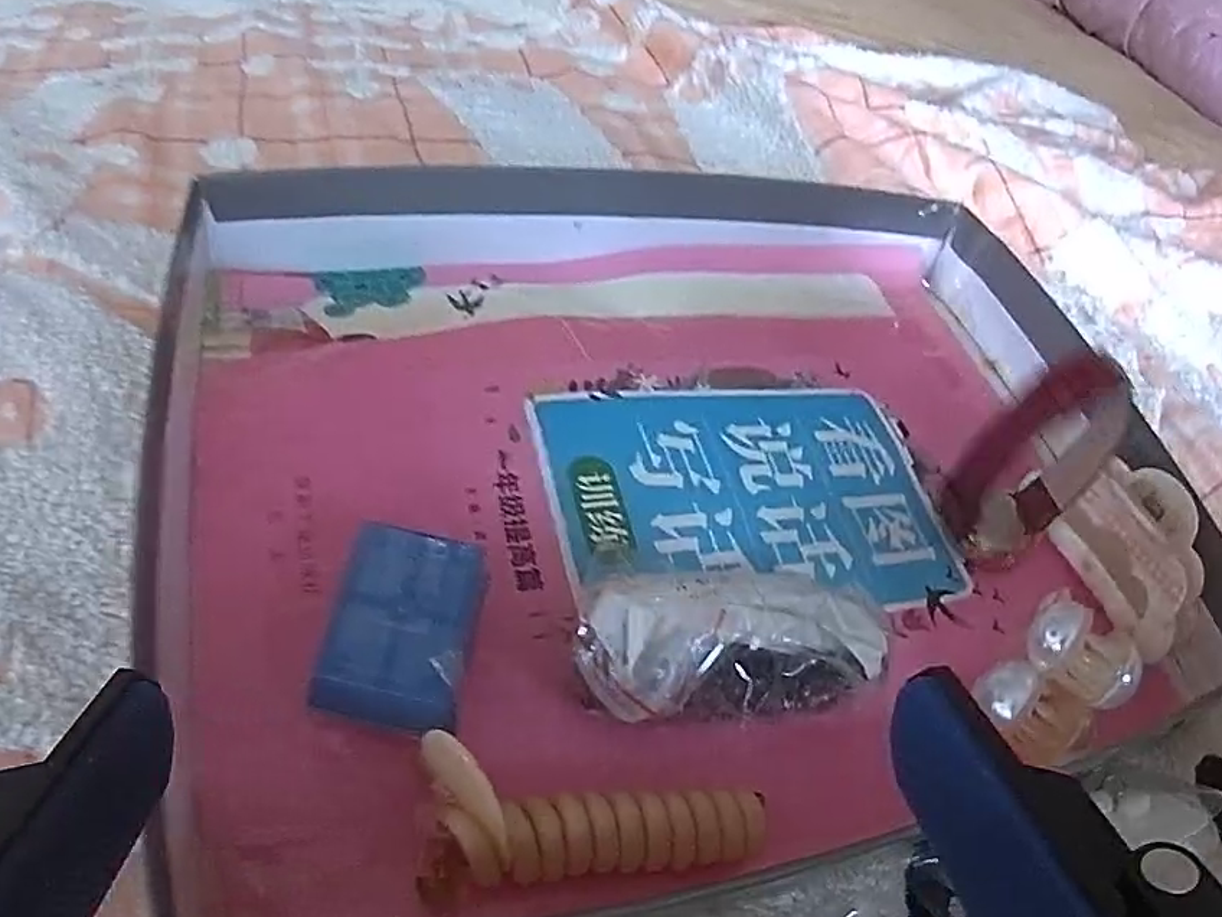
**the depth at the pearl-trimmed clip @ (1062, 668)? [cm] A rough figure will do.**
Close to 18 centimeters.

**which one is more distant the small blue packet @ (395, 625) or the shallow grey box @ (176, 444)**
The shallow grey box, it's more distant.

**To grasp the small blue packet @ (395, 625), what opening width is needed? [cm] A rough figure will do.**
I'd say 3 centimeters.

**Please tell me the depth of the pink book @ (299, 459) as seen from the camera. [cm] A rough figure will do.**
It's roughly 23 centimeters from the lens.

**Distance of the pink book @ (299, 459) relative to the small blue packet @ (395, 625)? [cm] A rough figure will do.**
Somewhere around 7 centimeters.

